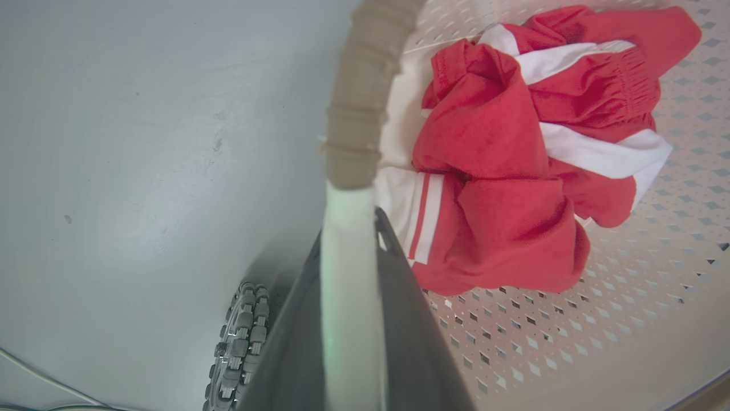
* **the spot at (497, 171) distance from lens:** 16.8 cm
